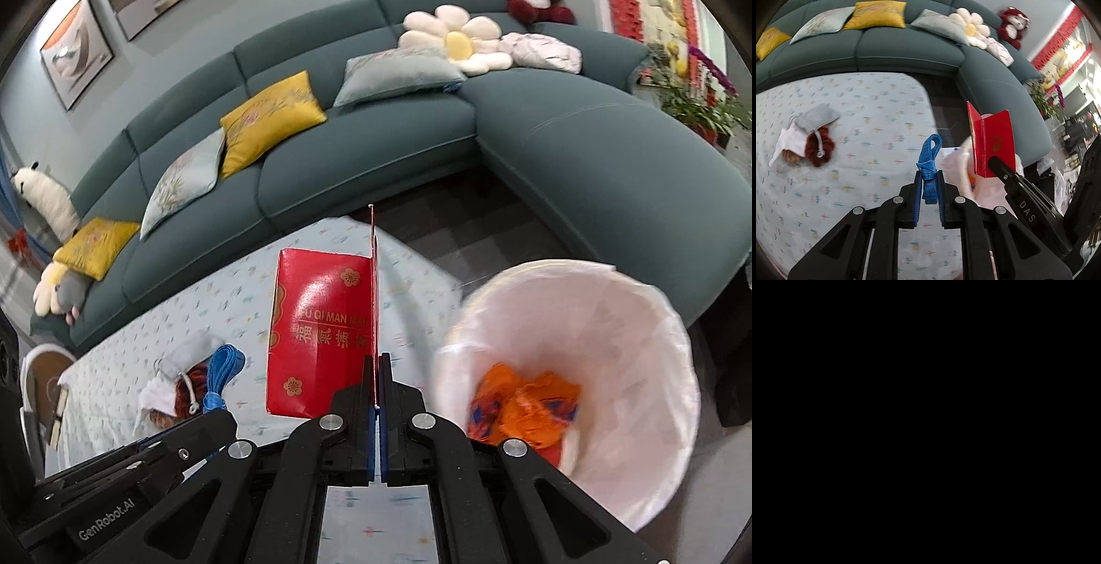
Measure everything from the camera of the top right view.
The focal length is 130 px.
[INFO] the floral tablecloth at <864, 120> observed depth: 26 centimeters.
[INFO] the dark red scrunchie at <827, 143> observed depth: 20 centimeters.
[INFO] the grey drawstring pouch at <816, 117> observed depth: 20 centimeters.
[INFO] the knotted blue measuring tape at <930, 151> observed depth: 12 centimeters.
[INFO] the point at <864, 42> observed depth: 52 centimeters.
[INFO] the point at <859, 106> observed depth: 28 centimeters.
